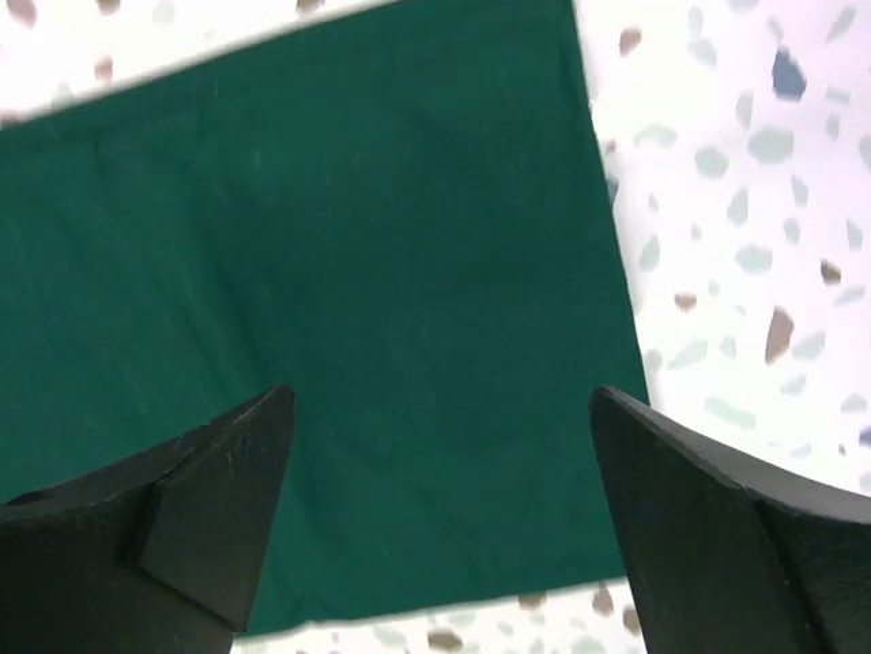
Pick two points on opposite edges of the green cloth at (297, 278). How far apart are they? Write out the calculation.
Physical span ≈ 30.4 cm
Opposite edges: (262, 44), (349, 617)
Apparent span = √((349 - 262)² + (617 - 44)²) = 580 px
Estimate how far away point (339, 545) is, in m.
0.30
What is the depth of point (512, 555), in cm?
29.9
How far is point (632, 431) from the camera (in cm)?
11.8
